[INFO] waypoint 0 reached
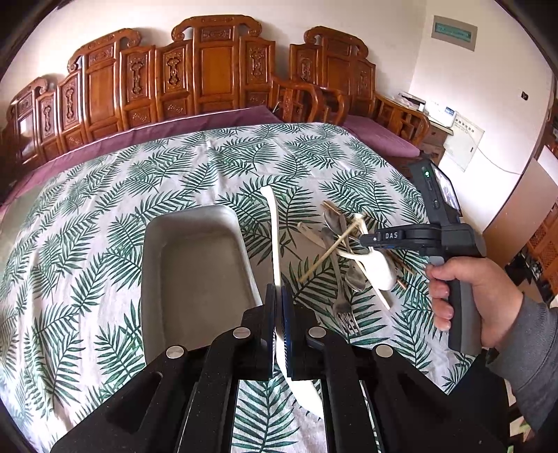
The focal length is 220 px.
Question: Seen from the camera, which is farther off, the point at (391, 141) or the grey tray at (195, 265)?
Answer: the point at (391, 141)

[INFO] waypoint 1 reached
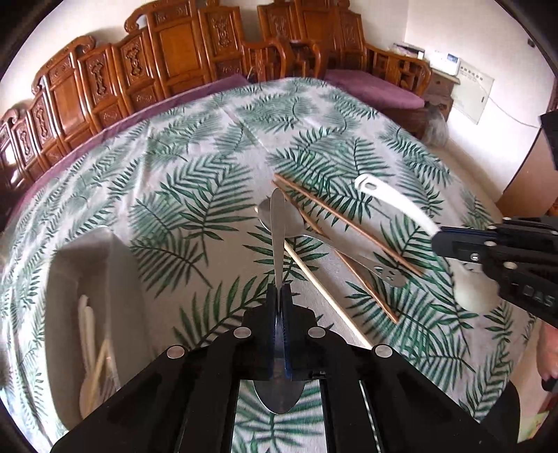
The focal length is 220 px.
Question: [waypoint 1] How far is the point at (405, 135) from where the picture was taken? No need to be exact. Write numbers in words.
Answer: three hundred thirty-six millimetres

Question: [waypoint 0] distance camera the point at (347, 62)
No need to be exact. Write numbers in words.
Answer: one thousand sixty-nine millimetres

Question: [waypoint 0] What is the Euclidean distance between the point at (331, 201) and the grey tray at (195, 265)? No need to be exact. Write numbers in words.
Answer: two hundred sixty-seven millimetres

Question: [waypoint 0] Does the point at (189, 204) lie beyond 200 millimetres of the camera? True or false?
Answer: true

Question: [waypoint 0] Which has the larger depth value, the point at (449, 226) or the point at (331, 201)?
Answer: the point at (331, 201)

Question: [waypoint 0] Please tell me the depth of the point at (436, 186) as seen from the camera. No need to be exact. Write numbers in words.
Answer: one hundred seventy-five millimetres

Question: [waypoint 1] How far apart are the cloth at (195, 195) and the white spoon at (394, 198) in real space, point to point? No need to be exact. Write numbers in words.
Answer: two hundred twenty-three millimetres

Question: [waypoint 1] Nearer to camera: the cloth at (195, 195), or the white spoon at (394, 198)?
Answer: the white spoon

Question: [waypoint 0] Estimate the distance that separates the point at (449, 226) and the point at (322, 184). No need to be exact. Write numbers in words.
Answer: three hundred millimetres

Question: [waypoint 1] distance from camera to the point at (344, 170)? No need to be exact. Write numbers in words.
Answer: two hundred seventy-one millimetres

